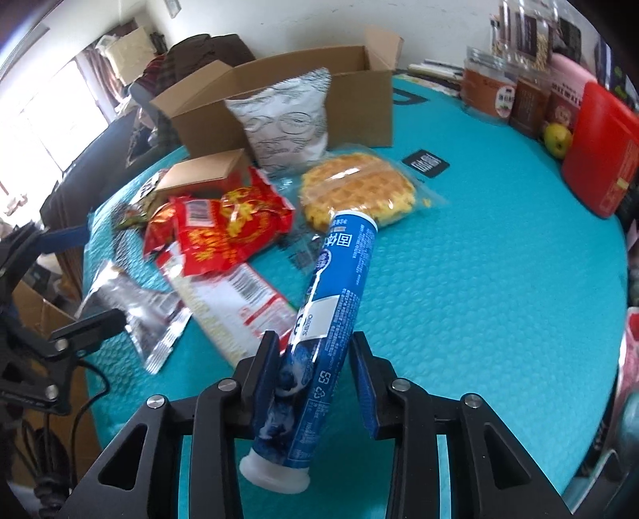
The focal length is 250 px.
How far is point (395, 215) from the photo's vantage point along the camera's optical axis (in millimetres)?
153

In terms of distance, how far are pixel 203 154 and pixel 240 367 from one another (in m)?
0.25

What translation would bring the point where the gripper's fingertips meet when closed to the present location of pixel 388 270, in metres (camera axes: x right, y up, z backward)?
(0.046, 0.038, -0.025)

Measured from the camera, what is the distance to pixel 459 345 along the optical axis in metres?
0.12

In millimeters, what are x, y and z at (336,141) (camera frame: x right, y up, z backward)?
(21, 133, -224)

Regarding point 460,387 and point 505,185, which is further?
point 505,185

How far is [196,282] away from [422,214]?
174mm

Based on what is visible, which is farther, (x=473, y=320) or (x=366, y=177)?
(x=366, y=177)

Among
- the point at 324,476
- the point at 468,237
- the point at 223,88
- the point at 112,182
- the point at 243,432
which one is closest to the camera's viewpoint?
the point at 243,432

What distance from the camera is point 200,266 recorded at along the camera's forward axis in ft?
0.50

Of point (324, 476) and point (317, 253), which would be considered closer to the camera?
point (324, 476)

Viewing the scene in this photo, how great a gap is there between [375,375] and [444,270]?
0.326ft

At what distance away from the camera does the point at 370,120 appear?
0.20 metres

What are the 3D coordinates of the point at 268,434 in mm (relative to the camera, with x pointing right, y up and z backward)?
(-19, -68, -85)

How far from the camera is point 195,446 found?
0.05 meters

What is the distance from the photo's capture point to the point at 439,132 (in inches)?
9.19

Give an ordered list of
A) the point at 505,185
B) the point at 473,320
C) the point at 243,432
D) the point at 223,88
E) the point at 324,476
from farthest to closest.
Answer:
the point at 223,88 > the point at 505,185 > the point at 473,320 > the point at 324,476 > the point at 243,432

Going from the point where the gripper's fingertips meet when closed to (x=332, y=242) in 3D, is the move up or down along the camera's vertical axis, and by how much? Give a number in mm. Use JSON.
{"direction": "up", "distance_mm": 51}

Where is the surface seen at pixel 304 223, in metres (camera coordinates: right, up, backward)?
(-0.008, 0.038, -0.187)

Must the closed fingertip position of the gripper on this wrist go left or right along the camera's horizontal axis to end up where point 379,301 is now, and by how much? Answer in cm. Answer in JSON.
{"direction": "right", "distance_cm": 3.8}

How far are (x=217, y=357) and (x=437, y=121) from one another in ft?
1.15

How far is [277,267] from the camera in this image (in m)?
0.17

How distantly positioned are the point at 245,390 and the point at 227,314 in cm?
8.1

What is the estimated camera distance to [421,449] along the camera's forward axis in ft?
0.15

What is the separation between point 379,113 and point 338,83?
5.1cm

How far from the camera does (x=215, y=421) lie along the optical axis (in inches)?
2.23

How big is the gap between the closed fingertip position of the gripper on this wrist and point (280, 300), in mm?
35
